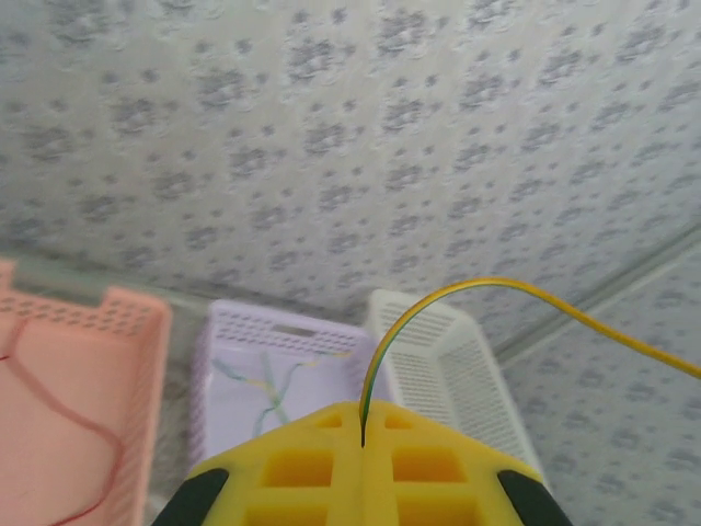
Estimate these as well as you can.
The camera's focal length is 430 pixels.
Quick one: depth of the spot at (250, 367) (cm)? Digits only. 57.7
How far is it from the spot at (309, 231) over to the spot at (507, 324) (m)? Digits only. 0.536
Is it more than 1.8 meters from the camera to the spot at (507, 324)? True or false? False
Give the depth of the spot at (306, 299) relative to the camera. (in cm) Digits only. 68.6
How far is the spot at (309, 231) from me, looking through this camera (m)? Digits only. 0.569
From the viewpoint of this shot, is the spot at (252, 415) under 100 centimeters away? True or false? True
